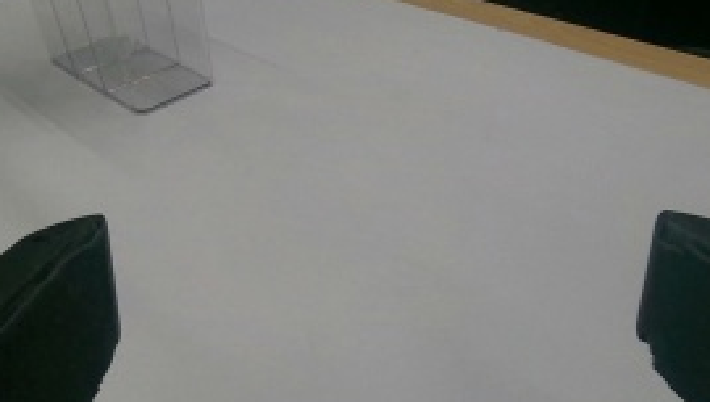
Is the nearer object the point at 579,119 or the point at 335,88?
the point at 579,119

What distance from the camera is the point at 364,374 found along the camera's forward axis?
0.20 metres

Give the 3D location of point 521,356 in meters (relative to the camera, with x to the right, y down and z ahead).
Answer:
(0.060, 0.056, 0.210)

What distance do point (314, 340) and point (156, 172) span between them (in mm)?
140

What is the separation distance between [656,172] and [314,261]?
0.608ft

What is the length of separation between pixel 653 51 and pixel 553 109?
0.16 m

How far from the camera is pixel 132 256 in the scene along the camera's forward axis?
248mm

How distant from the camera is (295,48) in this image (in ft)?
1.39

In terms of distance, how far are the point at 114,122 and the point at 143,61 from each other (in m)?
0.04

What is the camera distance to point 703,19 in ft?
5.37

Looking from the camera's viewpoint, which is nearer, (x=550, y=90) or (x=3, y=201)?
(x=3, y=201)

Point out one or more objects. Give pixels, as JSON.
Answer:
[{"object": "clear box", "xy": [117, 3]}]

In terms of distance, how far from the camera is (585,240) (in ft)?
0.85

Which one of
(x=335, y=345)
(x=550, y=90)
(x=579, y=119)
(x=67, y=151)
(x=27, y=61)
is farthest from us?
(x=27, y=61)

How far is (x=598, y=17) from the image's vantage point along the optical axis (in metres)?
1.75

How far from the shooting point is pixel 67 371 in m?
0.07

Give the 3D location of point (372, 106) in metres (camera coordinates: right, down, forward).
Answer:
(0.010, -0.059, 0.355)

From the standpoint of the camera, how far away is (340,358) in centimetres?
20.8
